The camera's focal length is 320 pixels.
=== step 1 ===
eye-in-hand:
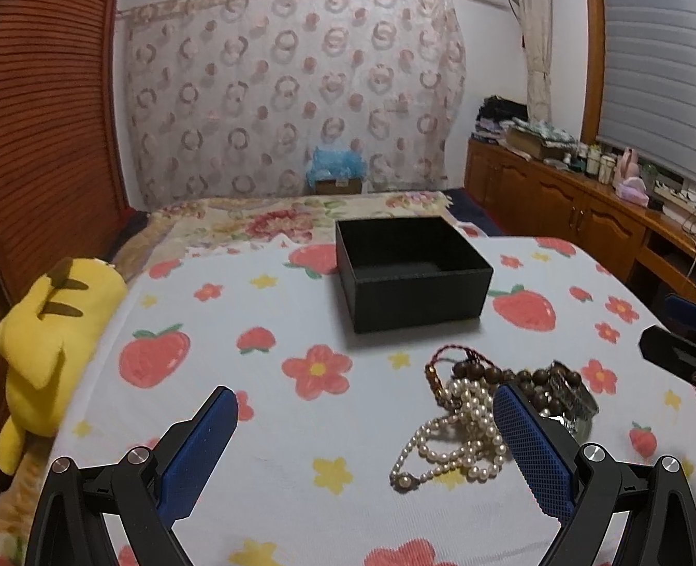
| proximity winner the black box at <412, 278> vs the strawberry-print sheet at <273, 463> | the strawberry-print sheet |
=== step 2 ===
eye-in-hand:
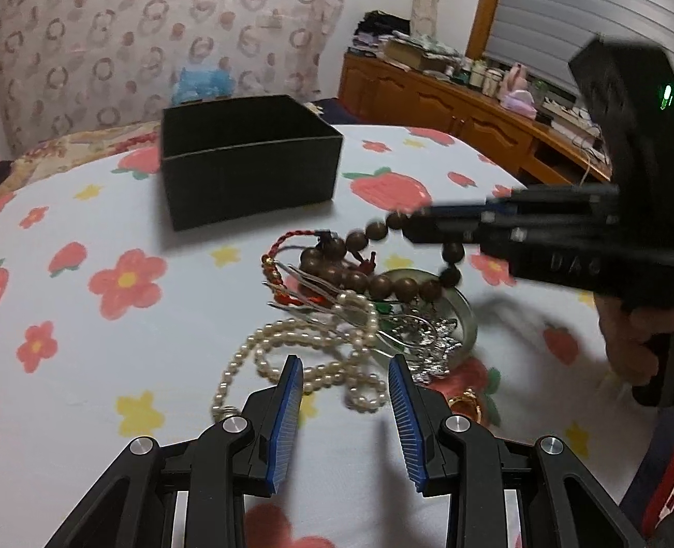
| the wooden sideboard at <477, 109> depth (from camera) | 121 centimetres |
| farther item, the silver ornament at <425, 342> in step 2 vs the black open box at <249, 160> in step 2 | the black open box |
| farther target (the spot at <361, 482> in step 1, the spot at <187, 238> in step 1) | the spot at <187, 238> in step 1 |
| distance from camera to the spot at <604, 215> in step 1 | 106 centimetres |
